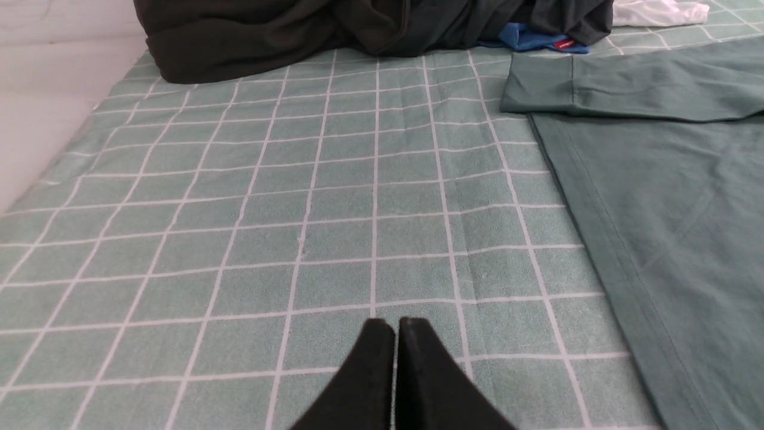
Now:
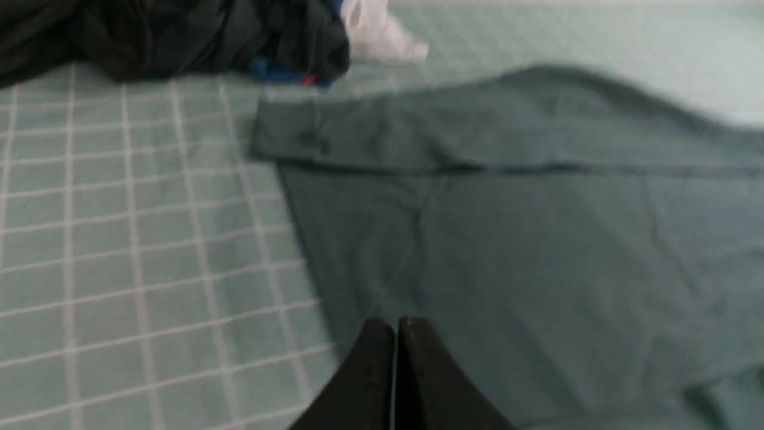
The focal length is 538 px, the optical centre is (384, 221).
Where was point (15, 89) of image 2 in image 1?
[287, 69]
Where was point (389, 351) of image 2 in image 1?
on the gripper
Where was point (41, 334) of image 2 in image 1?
[280, 248]
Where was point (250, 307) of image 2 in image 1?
[492, 242]
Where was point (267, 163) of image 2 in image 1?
[517, 116]
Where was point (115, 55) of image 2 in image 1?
[373, 29]
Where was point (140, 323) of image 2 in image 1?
[371, 248]
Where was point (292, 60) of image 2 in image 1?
[548, 20]
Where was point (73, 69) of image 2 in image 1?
[335, 53]
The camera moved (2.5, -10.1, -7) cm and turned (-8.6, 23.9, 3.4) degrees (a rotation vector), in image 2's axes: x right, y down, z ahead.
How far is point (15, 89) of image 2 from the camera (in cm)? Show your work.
Same point in image 1: (287, 69)
Lens distortion: small
With the camera's turn undone = (287, 69) rotated by (8.6, -23.9, -3.4) degrees = (-12, -50)
Disparity in y = -50 - 89 = -139 px
Pixels from centre = -50 - 221 = -271 px
Depth = (focal length * move down - pixels from centre * move ahead) / disparity = (538 * (-10.1) - (-271) * (-7)) / (-139) = (-5433.8 - 1897) / (-139) = -7330.8 / (-139) = 52.7 cm
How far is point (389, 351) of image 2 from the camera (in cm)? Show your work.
Same point in image 1: it moves with the camera, so can't triangulate
Depth ≈ 9.8 cm
